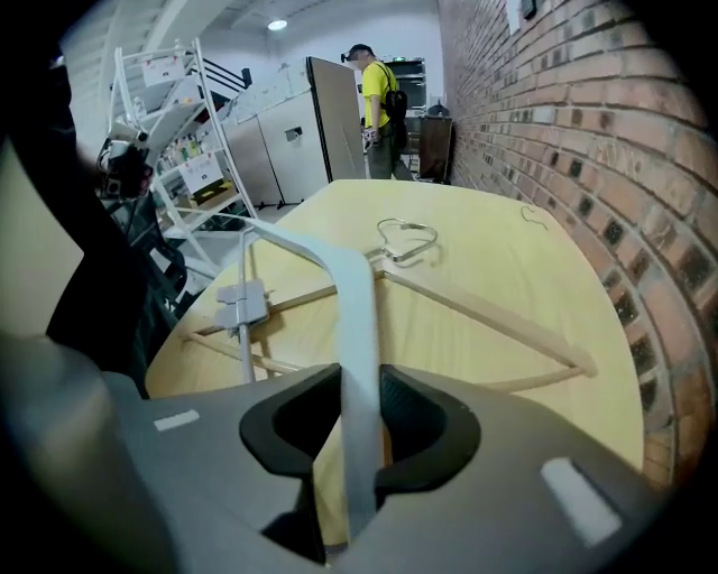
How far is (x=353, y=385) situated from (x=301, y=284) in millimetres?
112

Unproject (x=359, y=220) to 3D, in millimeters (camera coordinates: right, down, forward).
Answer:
(-4, -99, 262)

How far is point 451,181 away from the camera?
185.9cm

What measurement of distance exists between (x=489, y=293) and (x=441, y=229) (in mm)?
123

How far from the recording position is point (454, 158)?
5.560ft

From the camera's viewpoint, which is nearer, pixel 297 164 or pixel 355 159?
pixel 297 164

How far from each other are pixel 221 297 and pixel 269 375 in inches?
3.63

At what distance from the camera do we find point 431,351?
0.403ft

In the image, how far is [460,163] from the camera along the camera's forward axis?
1.391 meters

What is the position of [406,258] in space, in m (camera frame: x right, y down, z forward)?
(0.052, -0.027, 0.192)

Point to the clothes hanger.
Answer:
[361,326]

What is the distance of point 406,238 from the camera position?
22.2 centimetres

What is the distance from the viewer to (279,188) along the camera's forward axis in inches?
88.57

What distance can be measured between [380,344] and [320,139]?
2.259 metres

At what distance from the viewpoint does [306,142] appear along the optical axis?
162.0 cm

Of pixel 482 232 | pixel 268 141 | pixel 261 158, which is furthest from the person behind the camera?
pixel 261 158

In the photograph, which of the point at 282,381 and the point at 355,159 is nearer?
the point at 282,381

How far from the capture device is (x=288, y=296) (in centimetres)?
16.1
